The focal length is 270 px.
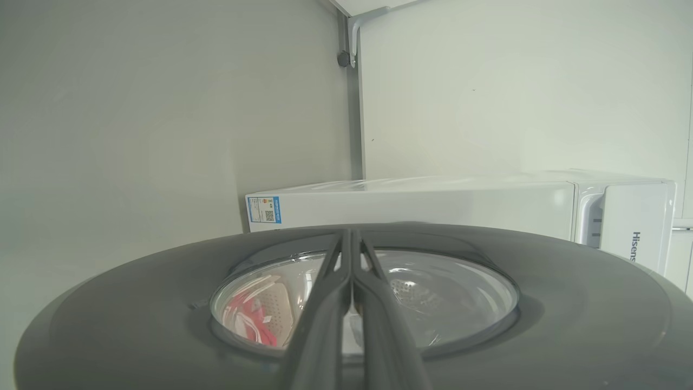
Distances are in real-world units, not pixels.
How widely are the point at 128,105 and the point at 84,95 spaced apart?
0.204 ft

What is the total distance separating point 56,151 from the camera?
1.149 ft

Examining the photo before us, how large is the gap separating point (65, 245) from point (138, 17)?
396 millimetres

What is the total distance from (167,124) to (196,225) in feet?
0.68

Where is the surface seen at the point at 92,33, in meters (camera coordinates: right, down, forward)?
(-0.391, -0.268, 0.380)

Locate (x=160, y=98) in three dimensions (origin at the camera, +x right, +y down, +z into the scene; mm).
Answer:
(-348, -203, 482)

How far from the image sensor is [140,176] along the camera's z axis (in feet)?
1.49

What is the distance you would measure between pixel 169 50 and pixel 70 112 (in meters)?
0.22

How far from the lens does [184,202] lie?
1.741ft

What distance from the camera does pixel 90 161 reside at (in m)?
0.39

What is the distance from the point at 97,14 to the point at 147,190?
0.28 meters

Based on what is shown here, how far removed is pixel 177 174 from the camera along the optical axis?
51.6 centimetres

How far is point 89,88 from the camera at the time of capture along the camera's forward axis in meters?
0.38

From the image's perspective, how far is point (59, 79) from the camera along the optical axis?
34.8cm

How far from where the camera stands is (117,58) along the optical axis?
16.29 inches

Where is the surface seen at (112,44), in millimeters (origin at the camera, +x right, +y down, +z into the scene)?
(-379, -264, 406)

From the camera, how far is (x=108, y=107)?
0.41m
